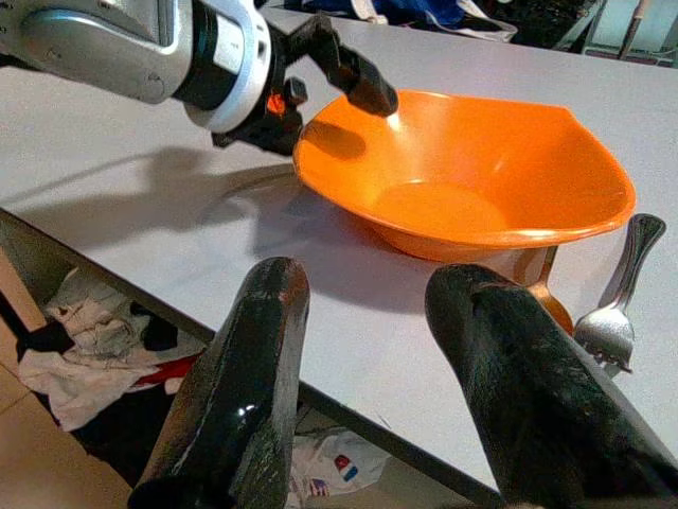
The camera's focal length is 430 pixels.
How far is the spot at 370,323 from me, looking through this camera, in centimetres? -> It's roughly 21.3 centimetres from the lens.
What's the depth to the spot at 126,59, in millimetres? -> 186 millimetres, roughly.
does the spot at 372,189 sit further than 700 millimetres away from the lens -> No
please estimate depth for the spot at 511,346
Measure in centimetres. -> That's 6.6 centimetres.
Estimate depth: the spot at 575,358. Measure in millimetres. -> Maybe 62 millimetres.
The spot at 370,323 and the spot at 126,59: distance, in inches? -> Best guess: 6.4 inches.
